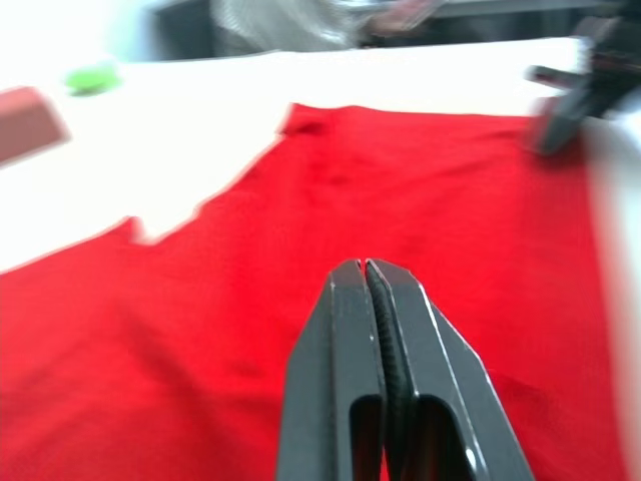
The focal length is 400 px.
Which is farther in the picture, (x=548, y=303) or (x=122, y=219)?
(x=122, y=219)

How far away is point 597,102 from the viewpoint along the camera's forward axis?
0.954ft

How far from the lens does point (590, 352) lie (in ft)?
0.551

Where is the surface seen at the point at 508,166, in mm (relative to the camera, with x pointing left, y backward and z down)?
(-142, -295, -54)

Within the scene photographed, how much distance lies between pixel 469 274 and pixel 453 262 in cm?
1.2

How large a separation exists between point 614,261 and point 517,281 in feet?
0.191

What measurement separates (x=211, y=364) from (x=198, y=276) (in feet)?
0.228

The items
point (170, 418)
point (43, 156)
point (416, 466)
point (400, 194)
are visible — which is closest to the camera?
point (416, 466)

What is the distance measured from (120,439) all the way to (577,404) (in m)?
0.189

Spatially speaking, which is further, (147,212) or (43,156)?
(43,156)

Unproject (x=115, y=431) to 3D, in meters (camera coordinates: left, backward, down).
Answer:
(0.091, -0.172, 0.085)

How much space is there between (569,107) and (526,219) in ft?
0.368

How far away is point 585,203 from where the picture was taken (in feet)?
0.824

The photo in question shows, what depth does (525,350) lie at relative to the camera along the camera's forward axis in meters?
0.171

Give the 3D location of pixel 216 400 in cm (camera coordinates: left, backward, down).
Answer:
(4.6, -17.5, 7.2)

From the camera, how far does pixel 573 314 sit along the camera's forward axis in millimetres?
185

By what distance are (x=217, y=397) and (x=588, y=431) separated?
0.148 metres

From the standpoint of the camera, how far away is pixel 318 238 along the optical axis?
10.05 inches

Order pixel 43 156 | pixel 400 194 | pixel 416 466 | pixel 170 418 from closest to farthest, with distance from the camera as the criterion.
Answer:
1. pixel 416 466
2. pixel 170 418
3. pixel 400 194
4. pixel 43 156

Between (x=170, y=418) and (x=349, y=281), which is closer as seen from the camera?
(x=349, y=281)

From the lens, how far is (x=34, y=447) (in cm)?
17.1

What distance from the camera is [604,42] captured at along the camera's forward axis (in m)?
0.276

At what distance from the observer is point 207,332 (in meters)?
0.207
